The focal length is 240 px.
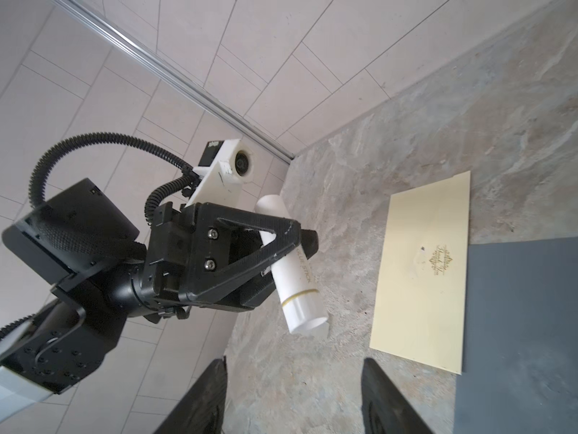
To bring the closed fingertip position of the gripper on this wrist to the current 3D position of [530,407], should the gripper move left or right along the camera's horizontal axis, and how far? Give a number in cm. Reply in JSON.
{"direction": "right", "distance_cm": 19.2}

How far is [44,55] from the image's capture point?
0.594 meters

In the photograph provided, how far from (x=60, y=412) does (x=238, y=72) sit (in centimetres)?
87.1

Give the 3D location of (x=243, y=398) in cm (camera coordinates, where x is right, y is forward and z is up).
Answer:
(-9.7, 49.8, -36.5)

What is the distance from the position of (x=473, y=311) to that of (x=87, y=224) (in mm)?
356

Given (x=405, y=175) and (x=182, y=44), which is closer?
(x=405, y=175)

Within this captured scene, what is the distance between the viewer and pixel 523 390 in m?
0.188

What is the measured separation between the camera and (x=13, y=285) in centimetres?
52.4

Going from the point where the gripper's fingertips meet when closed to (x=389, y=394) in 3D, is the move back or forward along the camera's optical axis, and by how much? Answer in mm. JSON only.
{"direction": "back", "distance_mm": 22}

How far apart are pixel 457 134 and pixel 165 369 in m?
0.816

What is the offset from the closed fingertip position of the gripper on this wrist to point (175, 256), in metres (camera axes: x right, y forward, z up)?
(-0.075, 0.071, 0.031)

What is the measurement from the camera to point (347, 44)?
48.3 centimetres

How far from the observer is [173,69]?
70.0cm

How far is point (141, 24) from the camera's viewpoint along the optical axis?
0.607 m

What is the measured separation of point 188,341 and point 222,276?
0.650 meters

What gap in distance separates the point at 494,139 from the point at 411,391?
0.961 feet

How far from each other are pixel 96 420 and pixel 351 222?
75.2 centimetres

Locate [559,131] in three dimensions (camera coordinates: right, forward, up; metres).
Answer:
(0.272, 0.253, 0.080)

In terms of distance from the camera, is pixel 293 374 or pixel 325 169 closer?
pixel 293 374

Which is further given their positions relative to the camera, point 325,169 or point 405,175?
point 325,169

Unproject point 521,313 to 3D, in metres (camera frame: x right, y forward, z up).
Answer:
(0.207, 0.211, -0.080)

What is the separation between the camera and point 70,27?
0.620 m

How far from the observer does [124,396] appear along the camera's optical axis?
59.4 centimetres

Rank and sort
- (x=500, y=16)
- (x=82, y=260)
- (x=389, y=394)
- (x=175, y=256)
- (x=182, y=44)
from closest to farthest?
(x=389, y=394) < (x=175, y=256) < (x=82, y=260) < (x=500, y=16) < (x=182, y=44)

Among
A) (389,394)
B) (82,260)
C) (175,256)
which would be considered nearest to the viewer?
(389,394)

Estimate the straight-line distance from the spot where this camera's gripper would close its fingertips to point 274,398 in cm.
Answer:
41.6

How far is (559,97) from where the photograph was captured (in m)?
0.267
